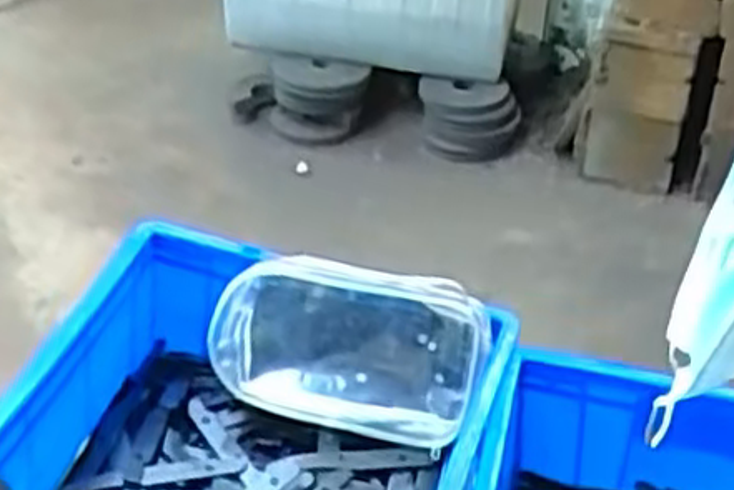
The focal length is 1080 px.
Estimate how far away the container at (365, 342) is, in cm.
80.1
